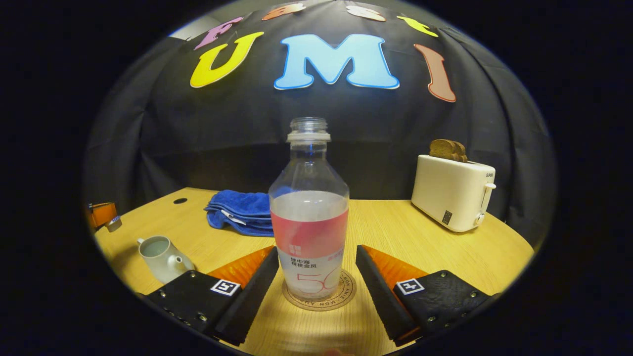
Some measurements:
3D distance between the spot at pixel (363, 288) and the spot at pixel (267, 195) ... 30.3 centimetres.
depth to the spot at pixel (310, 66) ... 36.2 centimetres.
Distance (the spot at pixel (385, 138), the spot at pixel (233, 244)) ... 45.2 centimetres.
